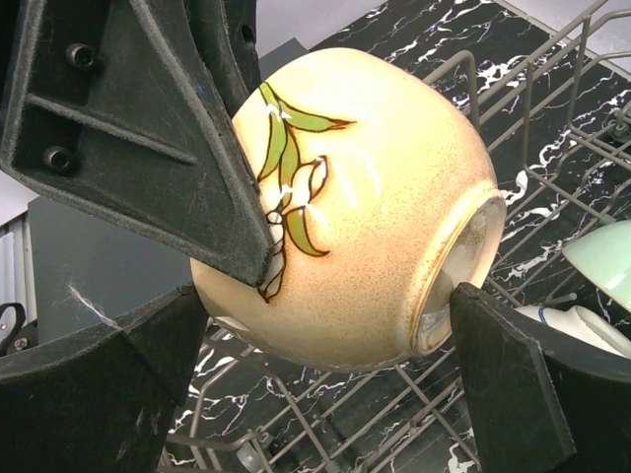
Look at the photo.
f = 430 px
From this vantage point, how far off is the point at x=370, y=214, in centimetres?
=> 10.7
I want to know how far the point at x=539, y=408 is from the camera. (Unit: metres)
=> 0.078
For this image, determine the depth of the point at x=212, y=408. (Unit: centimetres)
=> 42.3
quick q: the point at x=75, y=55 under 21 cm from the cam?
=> Yes
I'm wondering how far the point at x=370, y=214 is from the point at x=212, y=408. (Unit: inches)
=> 14.9
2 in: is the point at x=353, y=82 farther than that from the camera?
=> Yes
